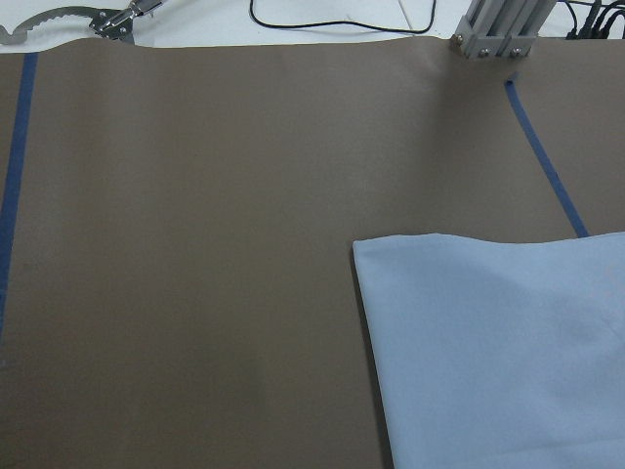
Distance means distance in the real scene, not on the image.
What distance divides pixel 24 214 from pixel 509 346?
1.055 feet

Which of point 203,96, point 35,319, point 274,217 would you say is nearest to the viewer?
point 35,319

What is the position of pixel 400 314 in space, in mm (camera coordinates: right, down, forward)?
(56, 49, 289)

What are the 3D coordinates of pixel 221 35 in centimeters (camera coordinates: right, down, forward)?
(-11.2, -24.6, 55.5)

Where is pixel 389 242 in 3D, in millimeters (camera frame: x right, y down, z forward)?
(52, 4, 310)

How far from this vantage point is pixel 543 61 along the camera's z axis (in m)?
0.433

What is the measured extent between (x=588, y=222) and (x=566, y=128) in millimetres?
96

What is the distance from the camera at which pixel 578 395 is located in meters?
0.277

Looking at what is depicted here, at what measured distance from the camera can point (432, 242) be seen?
0.310m

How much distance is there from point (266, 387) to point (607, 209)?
29.5cm

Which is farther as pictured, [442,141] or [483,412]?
[442,141]

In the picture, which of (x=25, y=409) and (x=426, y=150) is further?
(x=426, y=150)

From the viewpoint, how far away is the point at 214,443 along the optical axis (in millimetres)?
243

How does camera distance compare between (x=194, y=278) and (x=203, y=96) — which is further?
(x=203, y=96)

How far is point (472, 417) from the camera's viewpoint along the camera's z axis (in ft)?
0.863

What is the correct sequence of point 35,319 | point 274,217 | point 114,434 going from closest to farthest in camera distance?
point 114,434 < point 35,319 < point 274,217

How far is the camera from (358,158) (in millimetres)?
349

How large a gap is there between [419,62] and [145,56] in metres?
0.238

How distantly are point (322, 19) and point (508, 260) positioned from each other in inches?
16.88

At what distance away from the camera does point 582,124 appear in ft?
1.306

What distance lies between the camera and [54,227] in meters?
0.291

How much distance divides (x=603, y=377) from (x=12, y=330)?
0.357 meters

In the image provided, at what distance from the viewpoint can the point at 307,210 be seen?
1.053 ft
